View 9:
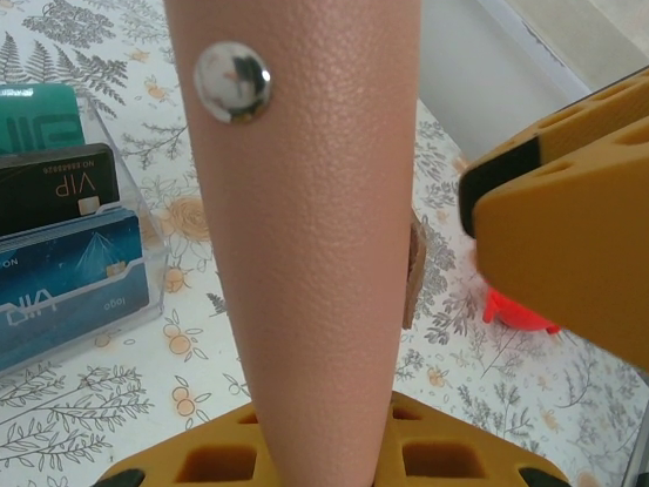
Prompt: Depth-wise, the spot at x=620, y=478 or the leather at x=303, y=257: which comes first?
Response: Closer: the leather at x=303, y=257

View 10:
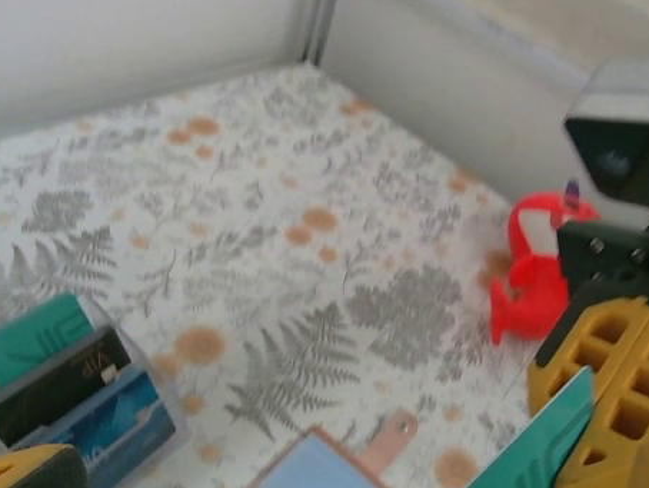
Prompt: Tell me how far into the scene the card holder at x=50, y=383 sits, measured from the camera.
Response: Its depth is about 36.4 centimetres.

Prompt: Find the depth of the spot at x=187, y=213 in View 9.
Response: Depth: 33.0 centimetres.

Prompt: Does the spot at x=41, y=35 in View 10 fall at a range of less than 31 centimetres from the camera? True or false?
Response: false

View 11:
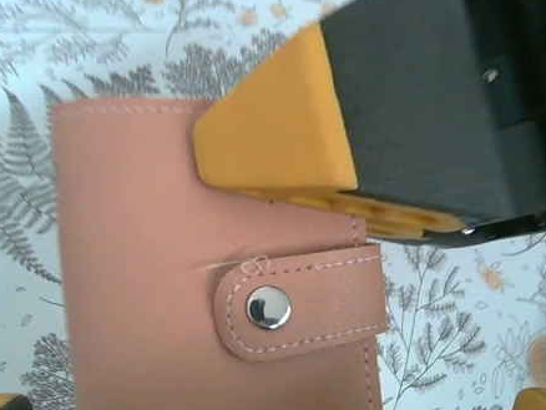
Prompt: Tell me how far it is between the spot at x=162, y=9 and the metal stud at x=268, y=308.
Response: It comes to 27.8 centimetres.

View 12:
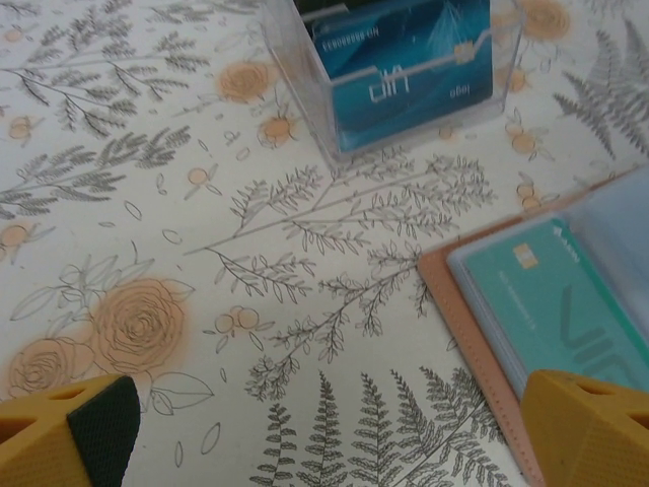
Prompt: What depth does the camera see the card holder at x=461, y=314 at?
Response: Around 17.7 centimetres.

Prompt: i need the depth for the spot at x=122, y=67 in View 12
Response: Somewhere near 22.6 centimetres.

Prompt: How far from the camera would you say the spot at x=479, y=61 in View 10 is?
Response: Maybe 82.1 centimetres.

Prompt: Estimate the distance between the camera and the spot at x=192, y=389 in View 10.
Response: It's about 44.6 centimetres away.

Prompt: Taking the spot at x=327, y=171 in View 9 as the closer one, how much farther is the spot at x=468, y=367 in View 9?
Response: Looks like 36.2 centimetres.

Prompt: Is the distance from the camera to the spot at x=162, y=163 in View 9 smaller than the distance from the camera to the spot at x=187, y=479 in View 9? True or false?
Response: false

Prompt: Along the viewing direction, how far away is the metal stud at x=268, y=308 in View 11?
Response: Somewhere near 10.7 centimetres.

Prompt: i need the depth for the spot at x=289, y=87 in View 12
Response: Looks like 22.4 centimetres.

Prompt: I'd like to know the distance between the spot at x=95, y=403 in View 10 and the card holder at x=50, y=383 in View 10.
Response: The distance is about 3.0 centimetres.

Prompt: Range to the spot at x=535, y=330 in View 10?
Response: Around 54.5 centimetres.

